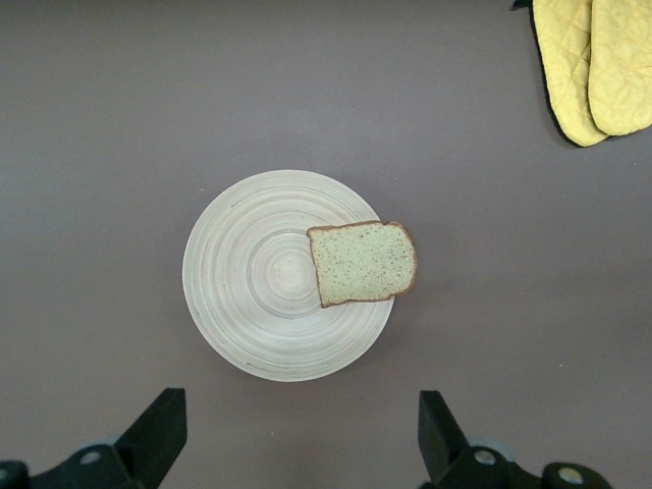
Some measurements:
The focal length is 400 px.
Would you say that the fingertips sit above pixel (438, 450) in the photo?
yes
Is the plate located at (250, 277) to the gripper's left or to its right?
left
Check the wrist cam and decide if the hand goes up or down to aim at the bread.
up
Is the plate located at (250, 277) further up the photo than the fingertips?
yes
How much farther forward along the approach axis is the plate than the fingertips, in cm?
41.2
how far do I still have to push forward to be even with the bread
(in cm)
37.2
